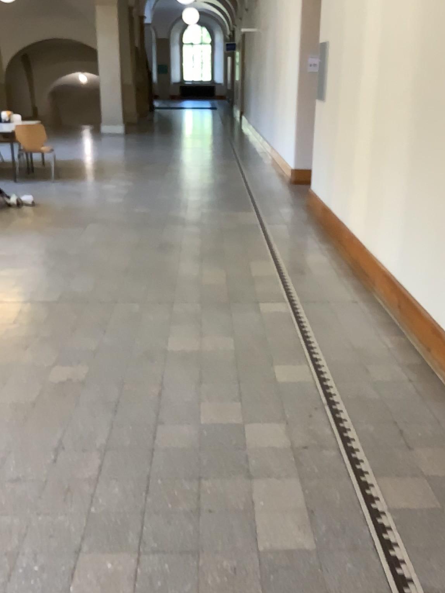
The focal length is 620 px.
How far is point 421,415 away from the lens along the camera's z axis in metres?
2.95

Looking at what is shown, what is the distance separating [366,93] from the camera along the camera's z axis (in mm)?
4846

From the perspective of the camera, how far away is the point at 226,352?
3596 millimetres

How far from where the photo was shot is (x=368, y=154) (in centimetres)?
476

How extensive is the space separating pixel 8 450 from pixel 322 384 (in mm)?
1559

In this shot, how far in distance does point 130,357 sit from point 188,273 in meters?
1.52

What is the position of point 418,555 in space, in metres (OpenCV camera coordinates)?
(0.65, 0.86, 2.10)

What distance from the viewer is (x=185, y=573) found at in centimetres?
203

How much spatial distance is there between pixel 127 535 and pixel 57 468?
0.51 m

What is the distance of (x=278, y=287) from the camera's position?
181 inches

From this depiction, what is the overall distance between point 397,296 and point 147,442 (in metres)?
2.10

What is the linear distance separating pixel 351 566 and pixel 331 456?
62 cm

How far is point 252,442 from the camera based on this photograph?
2.74 metres

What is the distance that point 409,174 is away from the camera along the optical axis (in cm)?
385

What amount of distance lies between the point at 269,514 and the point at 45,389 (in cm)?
140

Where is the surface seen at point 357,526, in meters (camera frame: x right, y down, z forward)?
(0.48, 0.82, 2.24)

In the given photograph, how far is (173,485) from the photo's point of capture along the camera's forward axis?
2.45 metres

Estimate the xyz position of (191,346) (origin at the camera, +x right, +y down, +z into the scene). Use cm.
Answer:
(-18, 29, 366)
